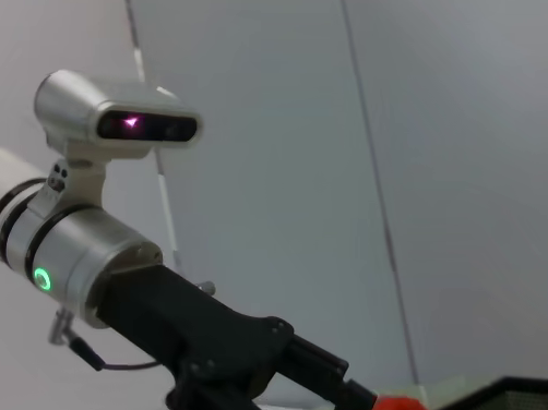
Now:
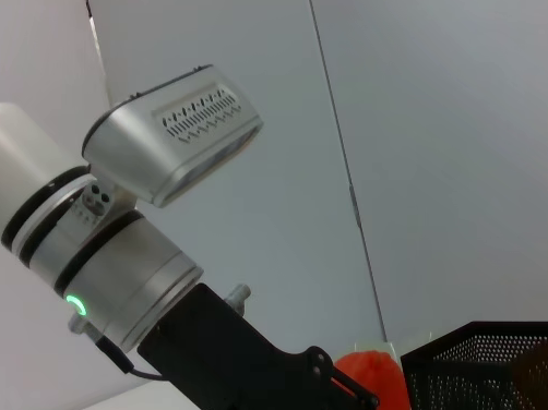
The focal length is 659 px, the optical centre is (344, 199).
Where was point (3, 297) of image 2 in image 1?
[40, 322]
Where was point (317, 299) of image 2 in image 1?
[347, 336]
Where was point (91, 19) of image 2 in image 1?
[136, 49]
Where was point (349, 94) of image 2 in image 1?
[385, 131]
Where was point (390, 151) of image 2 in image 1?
[424, 189]
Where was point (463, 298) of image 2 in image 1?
[497, 343]
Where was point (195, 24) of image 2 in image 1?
[235, 58]
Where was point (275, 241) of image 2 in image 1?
[307, 275]
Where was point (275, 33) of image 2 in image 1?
[313, 69]
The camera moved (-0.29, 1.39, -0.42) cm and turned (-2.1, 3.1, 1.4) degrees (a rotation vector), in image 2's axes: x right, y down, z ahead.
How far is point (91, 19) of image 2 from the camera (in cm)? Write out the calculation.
Match in image 1: (136, 49)
Lens distortion: small
Without the rotation = (136, 49) rotated by (2.1, -3.1, -1.4) degrees = (90, 26)
Parallax in y = 26 − 19 = 7 px, too small to triangulate
Depth by eye ≈ 97.9 cm
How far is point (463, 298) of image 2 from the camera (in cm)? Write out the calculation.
Match in image 1: (497, 343)
Lens distortion: small
Without the rotation = (497, 343) rotated by (2.1, -3.1, -1.4) degrees = (462, 313)
Parallax in y = 313 − 298 = 15 px
Pixels from centre = 313 − 199 = 114 px
Depth = (focal length × move down − pixels from centre × move ahead) ÷ parallax = (659 × 1.39 − 114 × (-0.42)) ÷ 15 = (916.01 − (-47.88)) ÷ 15 = 963.89 ÷ 15 = 64.3 cm
